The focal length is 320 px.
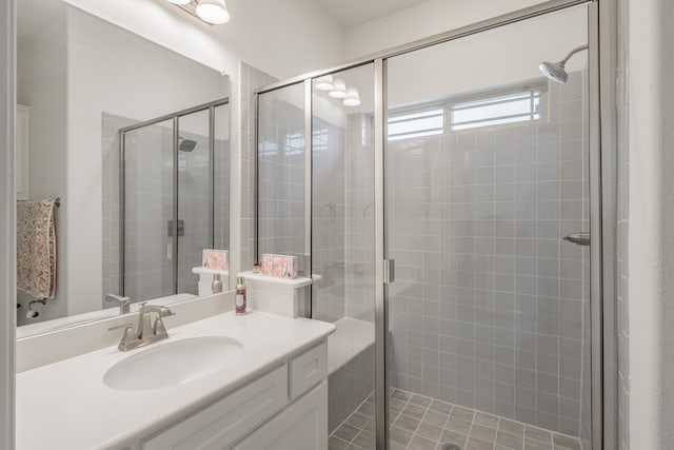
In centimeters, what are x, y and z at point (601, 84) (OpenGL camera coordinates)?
(82, 44, -101)

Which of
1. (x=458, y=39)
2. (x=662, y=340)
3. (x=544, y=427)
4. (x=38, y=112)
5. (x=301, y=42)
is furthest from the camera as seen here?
(x=301, y=42)

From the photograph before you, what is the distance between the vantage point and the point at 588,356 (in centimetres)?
118

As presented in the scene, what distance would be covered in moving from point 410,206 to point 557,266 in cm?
71

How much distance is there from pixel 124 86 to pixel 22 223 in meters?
0.59

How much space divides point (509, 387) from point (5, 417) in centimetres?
193

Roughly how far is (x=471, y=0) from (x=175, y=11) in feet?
5.86

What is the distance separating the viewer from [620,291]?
2.98ft

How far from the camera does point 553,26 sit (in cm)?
118

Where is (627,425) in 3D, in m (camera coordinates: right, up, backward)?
(0.69, -0.47, -0.77)

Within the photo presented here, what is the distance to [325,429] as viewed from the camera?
53.5 inches

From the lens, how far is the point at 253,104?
179cm

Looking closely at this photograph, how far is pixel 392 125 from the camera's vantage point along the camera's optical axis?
1.51 m

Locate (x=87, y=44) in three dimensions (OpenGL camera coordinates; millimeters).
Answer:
(-872, 630, -1135)

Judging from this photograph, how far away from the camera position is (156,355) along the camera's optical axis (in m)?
1.18

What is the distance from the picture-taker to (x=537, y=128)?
1.44 m

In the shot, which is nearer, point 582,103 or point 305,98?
point 582,103

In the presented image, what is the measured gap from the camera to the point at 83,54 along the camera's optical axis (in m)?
1.12

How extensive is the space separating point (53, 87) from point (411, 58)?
1348 millimetres

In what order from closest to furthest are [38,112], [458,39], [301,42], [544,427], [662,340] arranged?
[662,340] → [38,112] → [458,39] → [544,427] → [301,42]

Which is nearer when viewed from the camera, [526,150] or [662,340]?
[662,340]

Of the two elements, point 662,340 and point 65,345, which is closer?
point 662,340

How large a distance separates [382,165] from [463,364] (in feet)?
3.81
